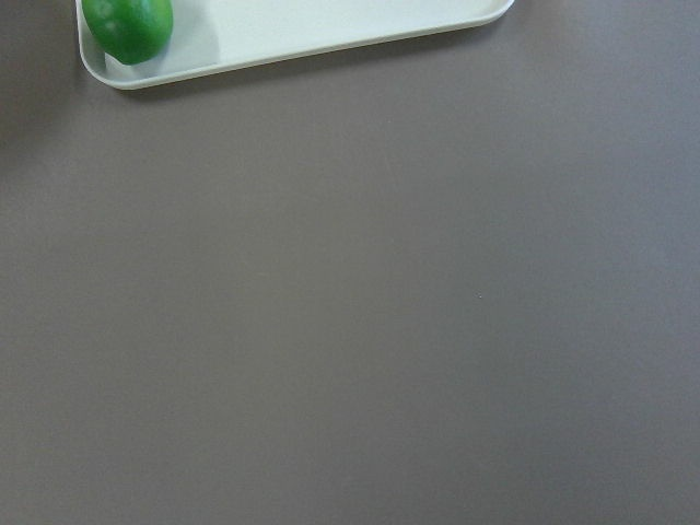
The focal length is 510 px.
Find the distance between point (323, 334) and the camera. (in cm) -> approx. 32.3 cm
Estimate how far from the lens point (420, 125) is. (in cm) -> approx. 34.2 cm
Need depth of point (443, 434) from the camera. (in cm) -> approx. 31.1 cm
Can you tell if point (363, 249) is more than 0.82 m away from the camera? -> no
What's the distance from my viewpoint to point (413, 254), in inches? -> approx. 12.9 in
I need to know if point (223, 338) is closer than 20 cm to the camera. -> no
